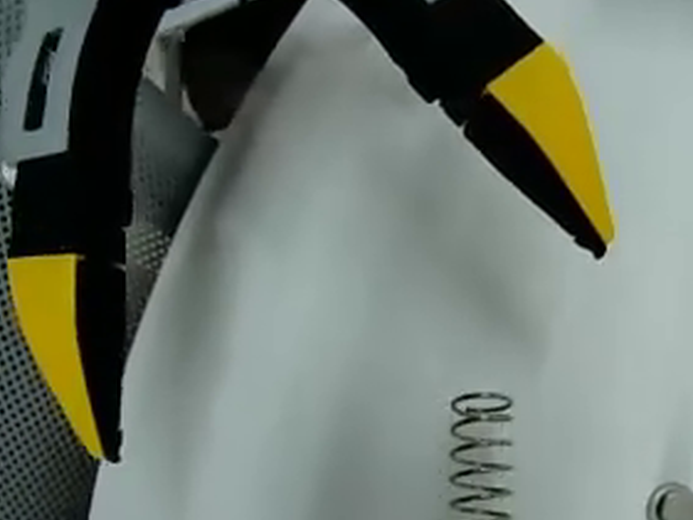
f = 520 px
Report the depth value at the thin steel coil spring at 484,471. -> approx. 13.9 cm
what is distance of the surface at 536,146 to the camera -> approx. 10.2 cm
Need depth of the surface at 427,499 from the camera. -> approx. 14.1 cm
